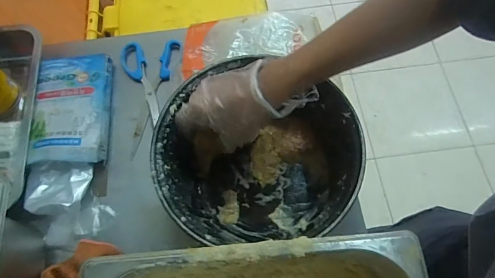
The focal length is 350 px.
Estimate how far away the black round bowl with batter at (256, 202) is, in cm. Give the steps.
Edge pixels: (150, 149), (365, 149)
True span ≈ 27.7 cm
Apparent span = 365 - 150 = 215 px
Distance = focal length × true span / apparent span = 350 × 27.7 / 215 = 45.1 cm
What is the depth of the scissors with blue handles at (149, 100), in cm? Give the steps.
Edge pixels: (170, 40), (130, 160)
True span ≈ 20.1 cm
Apparent span = √((170 - 130)² + (160 - 40)²) = 126 px
Distance = focal length × true span / apparent span = 350 × 20.1 / 126 = 55.8 cm
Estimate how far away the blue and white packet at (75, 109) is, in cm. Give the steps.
Edge pixels: (70, 57), (70, 161)
True span ≈ 15.7 cm
Apparent span = 161 - 57 = 104 px
Distance = focal length × true span / apparent span = 350 × 15.7 / 104 = 52.8 cm
